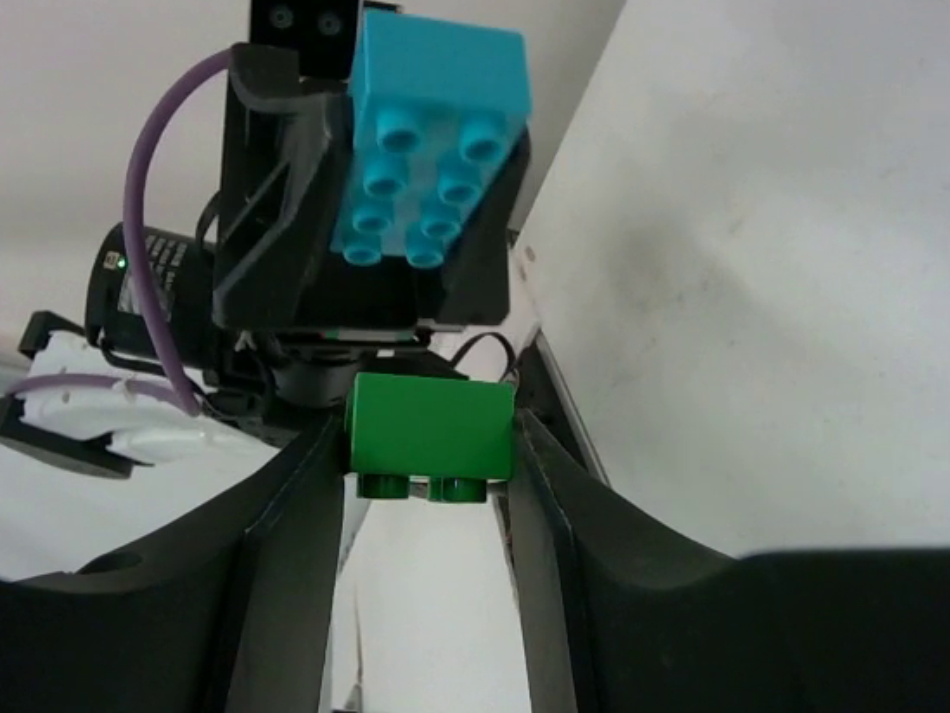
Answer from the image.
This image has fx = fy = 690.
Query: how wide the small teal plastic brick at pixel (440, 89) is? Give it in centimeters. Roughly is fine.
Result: 3 cm.
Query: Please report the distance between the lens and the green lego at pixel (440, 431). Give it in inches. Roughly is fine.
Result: 5 in.
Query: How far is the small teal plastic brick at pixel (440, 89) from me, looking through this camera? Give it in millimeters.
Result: 126 mm.
